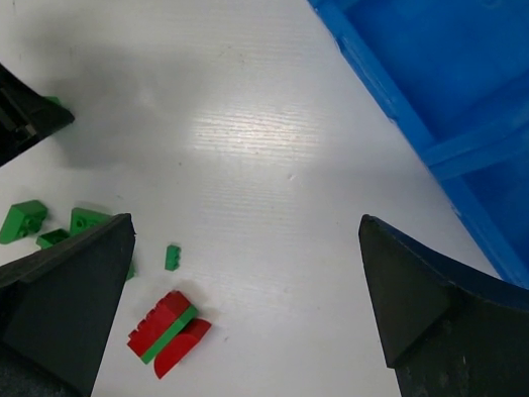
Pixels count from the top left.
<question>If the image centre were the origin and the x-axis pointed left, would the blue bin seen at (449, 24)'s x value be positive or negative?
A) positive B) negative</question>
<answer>B</answer>
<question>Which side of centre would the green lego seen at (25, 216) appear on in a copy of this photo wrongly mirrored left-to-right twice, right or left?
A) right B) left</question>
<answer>B</answer>
